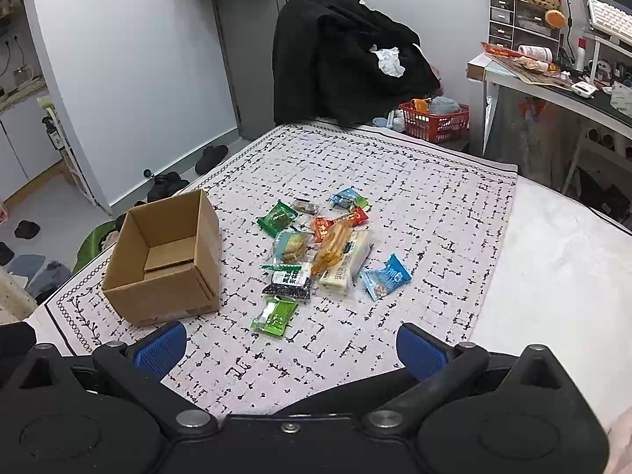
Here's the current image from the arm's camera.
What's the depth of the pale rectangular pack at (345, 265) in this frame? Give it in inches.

17.7 in from the camera.

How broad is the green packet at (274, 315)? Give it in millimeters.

That'd be about 37 mm.

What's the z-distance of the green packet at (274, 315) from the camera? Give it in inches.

The camera is 16.6 in from the green packet at (274, 315).

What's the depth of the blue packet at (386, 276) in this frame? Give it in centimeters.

I'd say 43.3 cm.

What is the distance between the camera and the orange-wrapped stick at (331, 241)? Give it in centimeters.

Roughly 47.2 cm from the viewpoint.

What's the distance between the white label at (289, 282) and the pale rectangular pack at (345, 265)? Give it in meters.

About 0.081 m.

